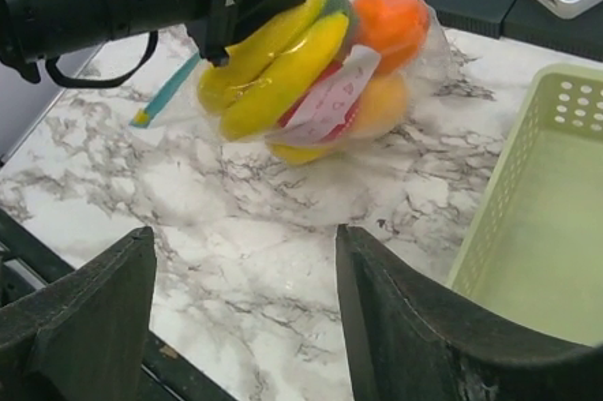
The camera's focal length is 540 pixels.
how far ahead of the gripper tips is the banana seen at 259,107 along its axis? roughly 21.0 centimetres
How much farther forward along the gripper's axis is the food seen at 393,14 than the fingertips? roughly 29.1 centimetres
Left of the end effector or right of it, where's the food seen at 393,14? right
